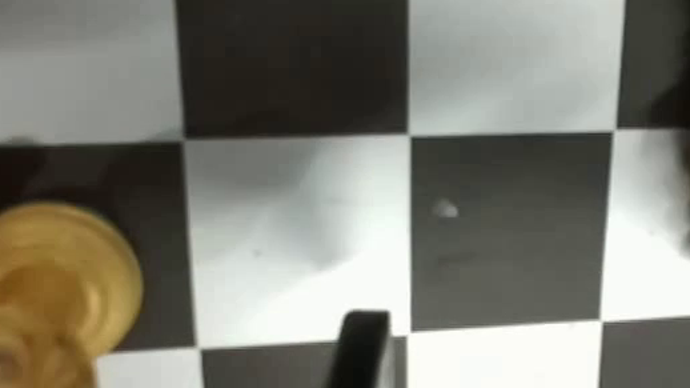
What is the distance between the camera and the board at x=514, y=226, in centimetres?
Looks like 18.6 centimetres.
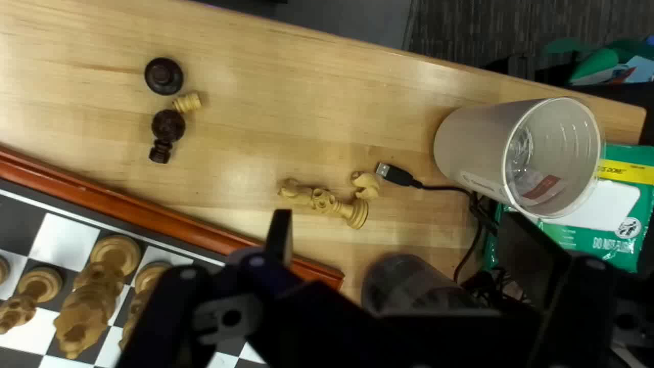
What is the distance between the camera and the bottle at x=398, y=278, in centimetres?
Looks like 37.2 centimetres.
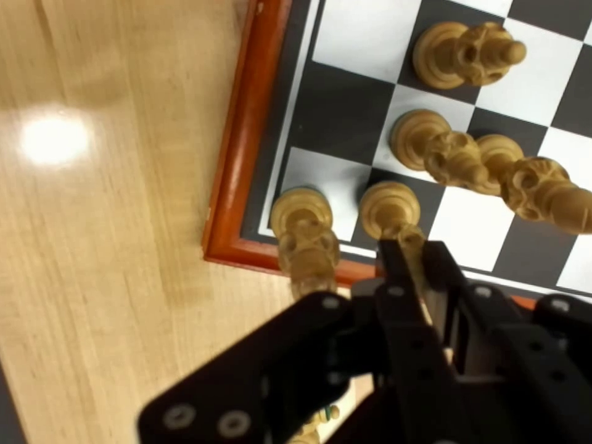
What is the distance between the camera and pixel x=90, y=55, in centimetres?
Looks like 22.7 centimetres.
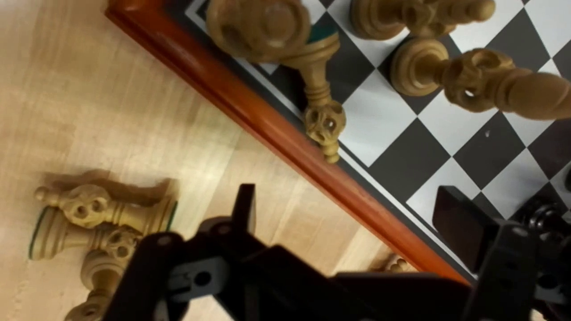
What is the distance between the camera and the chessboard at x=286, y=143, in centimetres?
Looks like 18.0 centimetres.
